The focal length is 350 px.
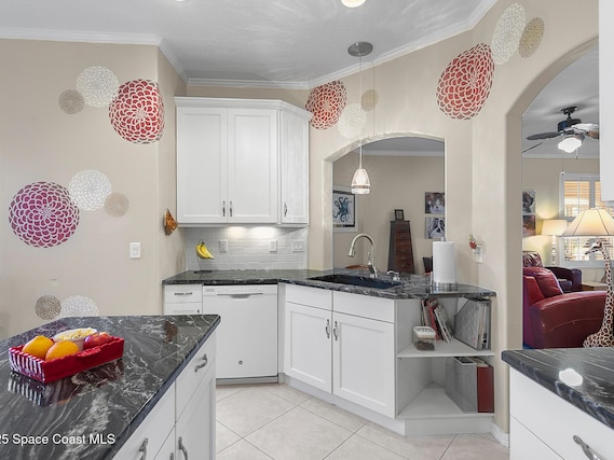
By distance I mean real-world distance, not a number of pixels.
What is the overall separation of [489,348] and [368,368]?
802 mm

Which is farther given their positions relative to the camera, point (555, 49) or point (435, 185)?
point (435, 185)

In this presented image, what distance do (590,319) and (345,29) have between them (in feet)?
12.1

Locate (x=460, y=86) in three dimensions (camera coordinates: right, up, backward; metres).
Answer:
(1.11, 1.04, -2.52)

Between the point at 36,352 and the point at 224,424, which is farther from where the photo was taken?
the point at 224,424

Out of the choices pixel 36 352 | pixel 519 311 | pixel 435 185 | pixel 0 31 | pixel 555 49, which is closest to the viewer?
pixel 36 352

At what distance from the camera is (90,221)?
2.71 meters

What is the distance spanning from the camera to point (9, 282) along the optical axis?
2647mm

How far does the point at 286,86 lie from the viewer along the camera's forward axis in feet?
11.6

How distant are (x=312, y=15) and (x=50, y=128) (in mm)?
2114

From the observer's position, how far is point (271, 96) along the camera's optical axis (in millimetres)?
3547

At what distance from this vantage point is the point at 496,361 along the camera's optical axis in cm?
226

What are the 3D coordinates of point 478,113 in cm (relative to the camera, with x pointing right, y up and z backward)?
(120, 81, -242)

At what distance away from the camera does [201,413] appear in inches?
57.6

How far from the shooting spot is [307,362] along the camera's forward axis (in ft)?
9.09

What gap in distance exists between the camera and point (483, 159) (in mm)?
2363

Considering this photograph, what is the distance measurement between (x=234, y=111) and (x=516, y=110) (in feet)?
7.30

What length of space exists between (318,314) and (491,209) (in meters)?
1.42

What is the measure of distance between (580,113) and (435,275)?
363 centimetres

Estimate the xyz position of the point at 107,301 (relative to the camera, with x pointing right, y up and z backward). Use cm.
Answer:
(-153, -55, -273)

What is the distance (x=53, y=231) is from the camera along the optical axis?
267 cm

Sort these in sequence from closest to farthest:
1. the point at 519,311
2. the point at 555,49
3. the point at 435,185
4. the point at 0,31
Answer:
the point at 555,49
the point at 519,311
the point at 0,31
the point at 435,185

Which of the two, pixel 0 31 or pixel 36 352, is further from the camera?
pixel 0 31
